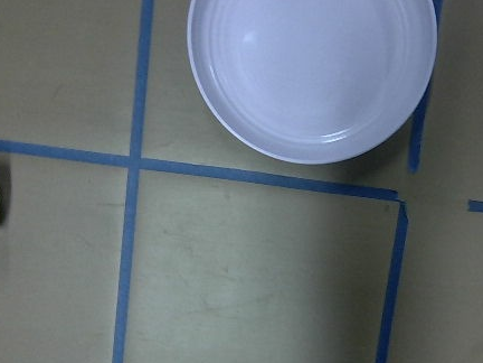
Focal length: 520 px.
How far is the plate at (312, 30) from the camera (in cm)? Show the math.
Actual span ~ 19.9 cm
Opposite edges: (188, 45), (435, 45)
Apparent span = 435 - 188 = 247 px
Distance from the camera = focal length * actual span / apparent span = 520 * 19.9 / 247 = 41.9 cm
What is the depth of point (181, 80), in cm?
44.1
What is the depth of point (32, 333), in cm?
47.0
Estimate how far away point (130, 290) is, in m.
0.467
